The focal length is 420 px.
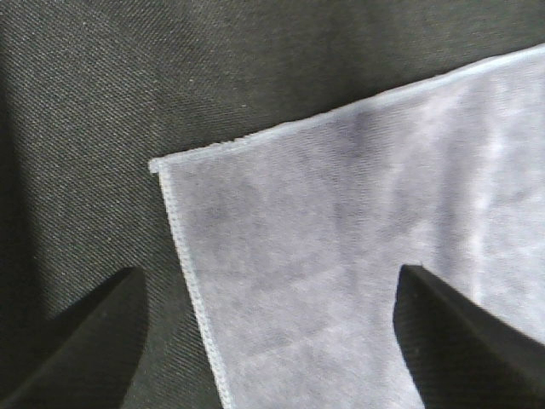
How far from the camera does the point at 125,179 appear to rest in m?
0.22

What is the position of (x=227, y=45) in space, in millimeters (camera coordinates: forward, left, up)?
(226, 23, 75)

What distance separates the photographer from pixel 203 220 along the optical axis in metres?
0.22

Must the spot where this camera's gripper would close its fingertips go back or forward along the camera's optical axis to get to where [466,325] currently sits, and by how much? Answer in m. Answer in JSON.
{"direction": "back", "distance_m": 0.035}

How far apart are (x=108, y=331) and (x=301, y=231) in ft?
0.46

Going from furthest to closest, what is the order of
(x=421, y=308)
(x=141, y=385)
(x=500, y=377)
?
1. (x=141, y=385)
2. (x=421, y=308)
3. (x=500, y=377)

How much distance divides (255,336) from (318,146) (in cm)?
10.6

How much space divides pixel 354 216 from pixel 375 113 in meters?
0.06

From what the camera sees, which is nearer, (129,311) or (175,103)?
(129,311)

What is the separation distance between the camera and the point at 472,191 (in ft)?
0.74

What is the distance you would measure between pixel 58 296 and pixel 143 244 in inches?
2.03

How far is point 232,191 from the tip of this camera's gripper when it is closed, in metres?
0.11

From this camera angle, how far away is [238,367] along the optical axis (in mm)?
221

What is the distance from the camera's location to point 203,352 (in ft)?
0.73

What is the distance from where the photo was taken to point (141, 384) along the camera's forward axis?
22.2 centimetres

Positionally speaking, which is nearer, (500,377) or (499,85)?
(500,377)

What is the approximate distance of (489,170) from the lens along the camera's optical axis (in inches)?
8.87

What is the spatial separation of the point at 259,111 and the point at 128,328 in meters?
0.14

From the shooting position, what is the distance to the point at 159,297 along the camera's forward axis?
22.3cm

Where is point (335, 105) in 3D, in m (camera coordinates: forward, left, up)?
(0.225, -0.034, 0.043)

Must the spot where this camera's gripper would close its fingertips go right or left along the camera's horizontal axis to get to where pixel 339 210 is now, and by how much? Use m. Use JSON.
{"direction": "right", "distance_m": 0.037}

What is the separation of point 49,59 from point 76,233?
93 millimetres

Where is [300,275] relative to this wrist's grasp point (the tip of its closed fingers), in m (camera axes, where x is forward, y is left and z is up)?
(0.103, -0.016, -0.016)

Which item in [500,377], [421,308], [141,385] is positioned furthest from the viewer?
[141,385]

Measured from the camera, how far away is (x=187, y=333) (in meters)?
0.22

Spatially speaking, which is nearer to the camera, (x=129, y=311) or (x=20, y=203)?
(x=129, y=311)

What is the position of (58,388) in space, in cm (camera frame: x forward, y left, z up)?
(7.2, 3.6, -3.4)
